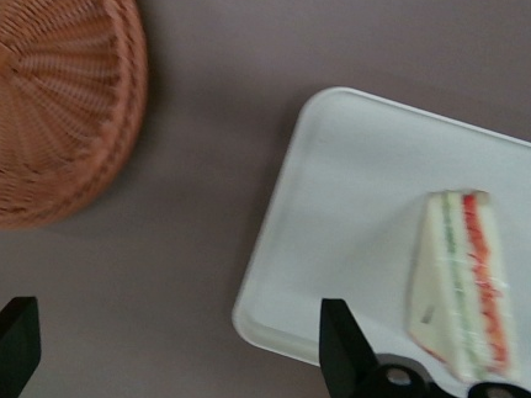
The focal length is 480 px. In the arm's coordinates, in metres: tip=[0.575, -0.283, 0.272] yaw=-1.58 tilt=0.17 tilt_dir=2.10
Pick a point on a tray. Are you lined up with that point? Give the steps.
Tray: pixel (362, 206)
Spot straight below the gripper: (247, 133)
Error right in the image ≈ 0.103 m
Error up in the image ≈ -0.064 m
Image right, in the arm's axes = (cos(yaw), sin(yaw)) = (cos(-1.58), sin(-1.58)) = (-0.009, -1.000)
Image up, in the arm's axes = (-sin(yaw), cos(yaw)) = (1.000, -0.009)
Move = error right * image right + error up * image up = 0.103 * (-0.009, -1.000) + (-0.064) * (1.000, -0.009) = (-0.065, -0.102) m
New position = tip + move = (0.575, -0.283) + (-0.065, -0.102) = (0.510, -0.385) m
Length of the move = sqrt((-0.065)^2 + (-0.102)^2) = 0.121 m
Lined up (within 0.02 m)? 0.121 >= 0.02, so no
